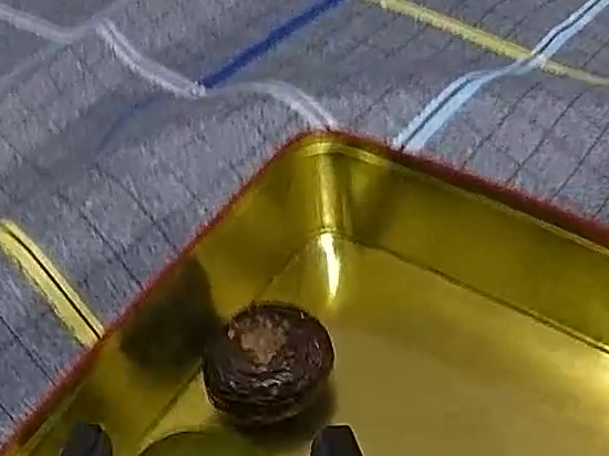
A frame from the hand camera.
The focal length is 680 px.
Does a 0.06 metres opening suffice to grasp the dark brown fruit at 270,361 across its width?
yes
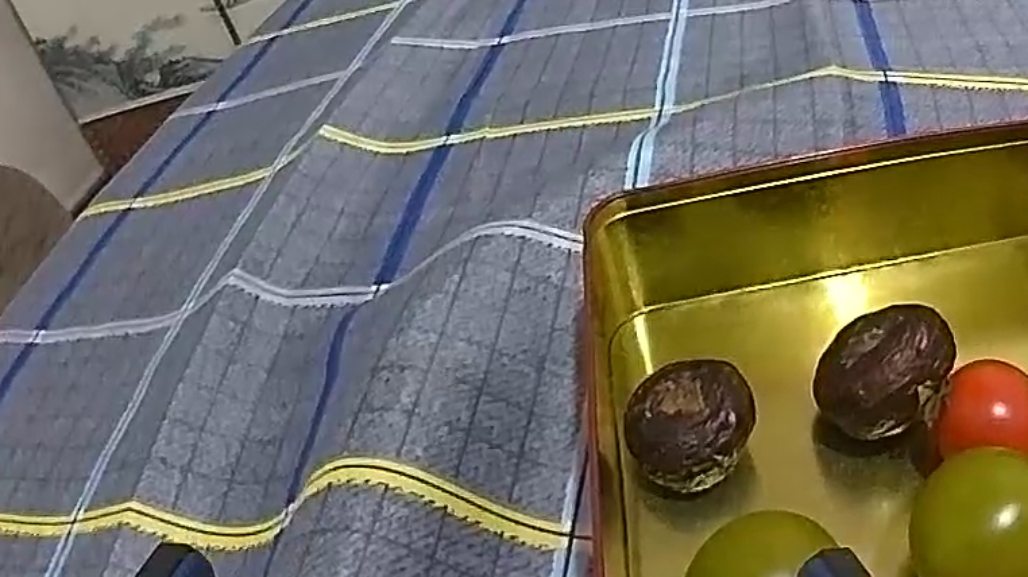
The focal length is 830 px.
Does a 0.073 metres opening suffice to grasp the dark brown round fruit at 688,422 across its width?
yes
